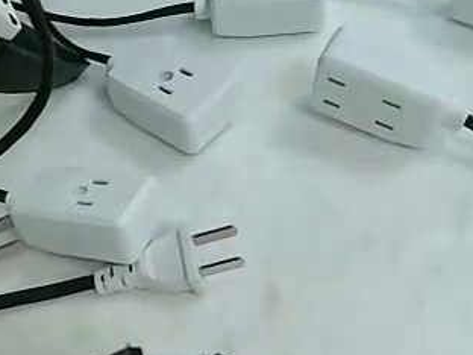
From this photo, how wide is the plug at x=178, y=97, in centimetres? 3.5 centimetres
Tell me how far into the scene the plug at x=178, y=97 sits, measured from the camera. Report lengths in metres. 0.258 metres
